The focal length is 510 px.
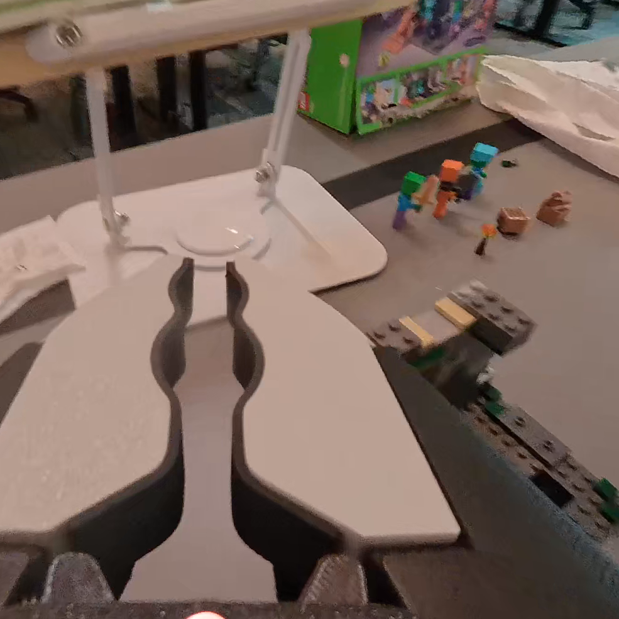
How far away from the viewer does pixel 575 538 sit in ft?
0.240

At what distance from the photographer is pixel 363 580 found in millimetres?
61

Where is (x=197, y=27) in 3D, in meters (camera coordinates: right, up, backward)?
(-0.058, 0.141, -0.242)

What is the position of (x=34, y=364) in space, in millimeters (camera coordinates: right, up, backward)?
(-49, -10, -81)

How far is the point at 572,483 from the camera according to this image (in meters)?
0.275

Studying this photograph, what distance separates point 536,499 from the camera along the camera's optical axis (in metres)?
0.076

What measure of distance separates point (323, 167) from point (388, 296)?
0.179 metres

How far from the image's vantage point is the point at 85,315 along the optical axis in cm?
9.5

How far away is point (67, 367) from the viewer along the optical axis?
8.2cm

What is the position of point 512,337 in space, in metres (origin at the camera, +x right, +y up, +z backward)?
(0.077, -0.011, -0.224)

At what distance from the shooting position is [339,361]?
0.094 meters

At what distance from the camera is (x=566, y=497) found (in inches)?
10.09

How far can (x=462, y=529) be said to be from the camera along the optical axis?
0.230 ft
